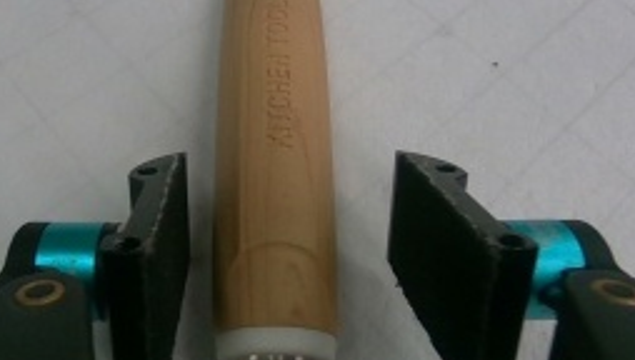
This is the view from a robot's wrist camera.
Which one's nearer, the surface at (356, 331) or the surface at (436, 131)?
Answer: The surface at (356, 331) is nearer.
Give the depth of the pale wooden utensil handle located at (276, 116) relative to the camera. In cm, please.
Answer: Approximately 10.6 centimetres.
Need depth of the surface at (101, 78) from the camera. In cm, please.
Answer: I'd say 12.1 centimetres.
